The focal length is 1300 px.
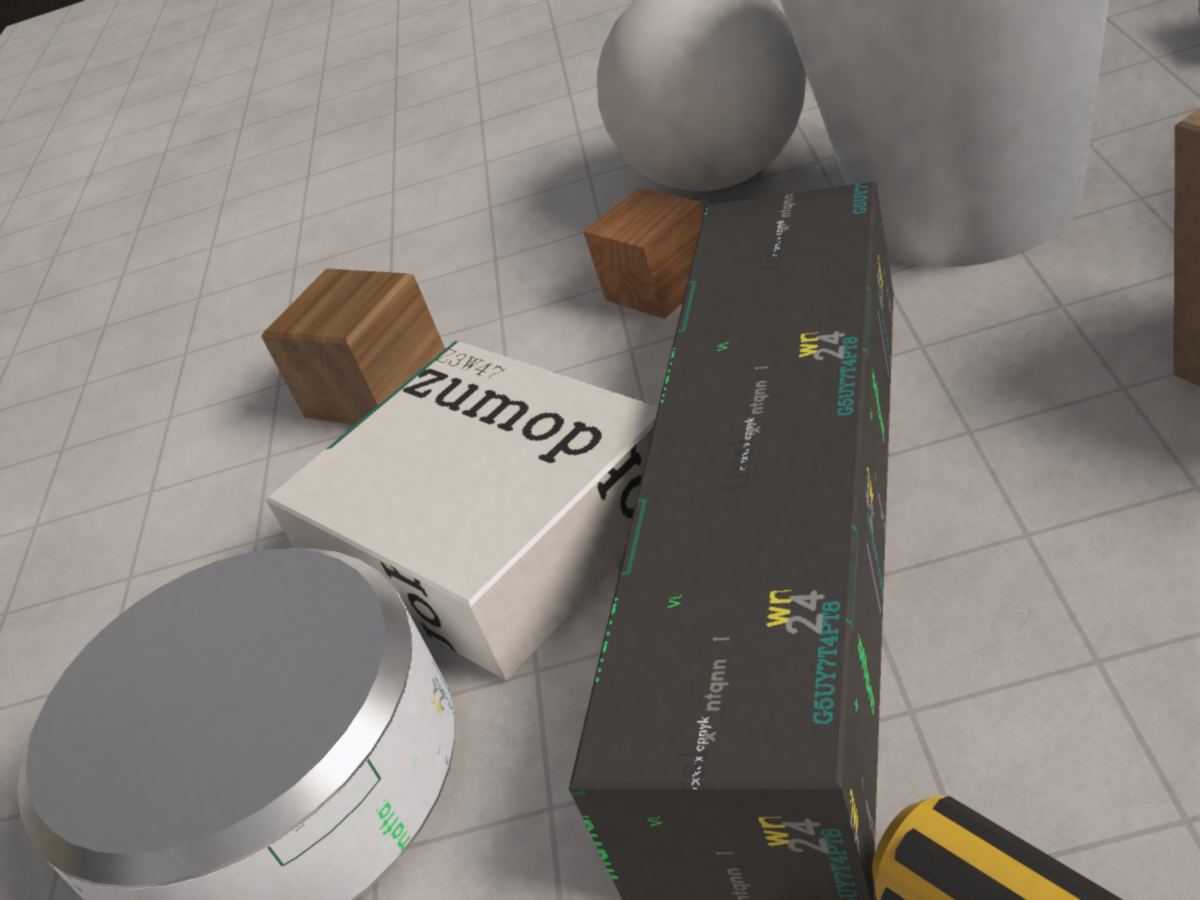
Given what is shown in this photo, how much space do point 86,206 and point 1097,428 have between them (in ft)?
1.461

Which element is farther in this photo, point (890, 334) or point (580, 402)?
point (890, 334)

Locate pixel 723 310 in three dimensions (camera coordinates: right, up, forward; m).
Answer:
(0.030, 0.033, 0.312)

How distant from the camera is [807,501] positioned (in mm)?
255

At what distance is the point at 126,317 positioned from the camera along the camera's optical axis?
47.9 cm

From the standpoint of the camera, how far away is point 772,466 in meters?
0.265

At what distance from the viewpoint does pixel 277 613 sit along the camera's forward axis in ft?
0.904

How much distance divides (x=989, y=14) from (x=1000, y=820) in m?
0.184

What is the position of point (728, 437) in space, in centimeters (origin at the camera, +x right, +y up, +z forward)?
(2.7, 0.3, 27.6)

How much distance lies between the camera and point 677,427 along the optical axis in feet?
0.928

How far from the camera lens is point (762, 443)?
0.890 ft

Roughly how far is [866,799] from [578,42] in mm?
409

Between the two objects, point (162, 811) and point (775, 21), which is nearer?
point (162, 811)

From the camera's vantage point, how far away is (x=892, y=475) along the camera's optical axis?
12.11 inches

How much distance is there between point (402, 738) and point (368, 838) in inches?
0.77

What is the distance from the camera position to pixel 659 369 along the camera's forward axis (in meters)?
0.365

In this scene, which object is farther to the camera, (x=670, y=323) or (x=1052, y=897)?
(x=670, y=323)
